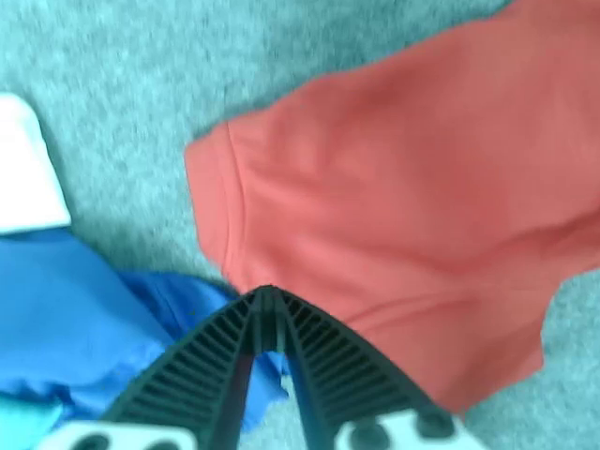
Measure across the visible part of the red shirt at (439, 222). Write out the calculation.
Real size ≈ 19.3 cm
Endpoints: (376, 64), (504, 386)
Size in the image = sqrt((504 - 376)^2 + (386 - 64)^2) = 347 px
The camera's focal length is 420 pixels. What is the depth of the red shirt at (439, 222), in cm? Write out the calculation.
Depth = focal length * real size / size in the image = 420 * 19.3 / 347 = 23.4 cm
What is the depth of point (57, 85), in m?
0.224
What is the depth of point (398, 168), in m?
0.222
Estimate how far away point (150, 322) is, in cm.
20.4
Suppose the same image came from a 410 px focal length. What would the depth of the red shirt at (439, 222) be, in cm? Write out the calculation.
Depth = focal length * real size / size in the image = 410 * 19.3 / 347 = 22.8 cm
